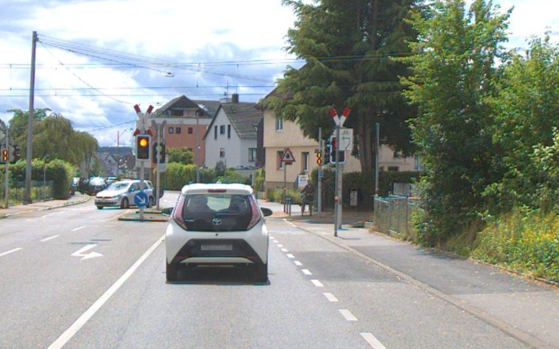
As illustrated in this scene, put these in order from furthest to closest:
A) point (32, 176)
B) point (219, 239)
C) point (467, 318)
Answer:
point (32, 176), point (219, 239), point (467, 318)

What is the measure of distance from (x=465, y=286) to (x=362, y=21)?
4202 centimetres

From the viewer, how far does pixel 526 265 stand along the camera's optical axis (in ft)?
57.8

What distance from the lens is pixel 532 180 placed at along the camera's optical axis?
20641 millimetres

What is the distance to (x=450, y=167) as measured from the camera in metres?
25.2

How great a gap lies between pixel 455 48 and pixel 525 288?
974 cm

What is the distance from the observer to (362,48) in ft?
173

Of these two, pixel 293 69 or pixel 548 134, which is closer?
pixel 548 134

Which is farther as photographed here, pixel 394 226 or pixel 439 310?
pixel 394 226

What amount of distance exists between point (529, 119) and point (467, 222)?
4.72m

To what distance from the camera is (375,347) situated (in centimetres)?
1027

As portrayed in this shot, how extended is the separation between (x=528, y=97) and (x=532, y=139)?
862mm

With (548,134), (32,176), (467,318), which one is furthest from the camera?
(32,176)

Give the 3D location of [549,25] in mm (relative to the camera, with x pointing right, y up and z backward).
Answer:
(5043, 2657, -20343)

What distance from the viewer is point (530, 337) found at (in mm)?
10774

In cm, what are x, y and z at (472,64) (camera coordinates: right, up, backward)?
(454, 247, -2557)

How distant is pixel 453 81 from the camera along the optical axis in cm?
2421

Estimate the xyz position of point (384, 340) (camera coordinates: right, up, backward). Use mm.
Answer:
(1022, -1552, -10550)

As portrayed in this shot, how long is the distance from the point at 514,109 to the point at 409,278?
18.8 ft

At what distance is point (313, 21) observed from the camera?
5981 cm

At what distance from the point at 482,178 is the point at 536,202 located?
14.2 feet

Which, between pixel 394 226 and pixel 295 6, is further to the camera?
pixel 295 6

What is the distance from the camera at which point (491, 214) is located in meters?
22.6
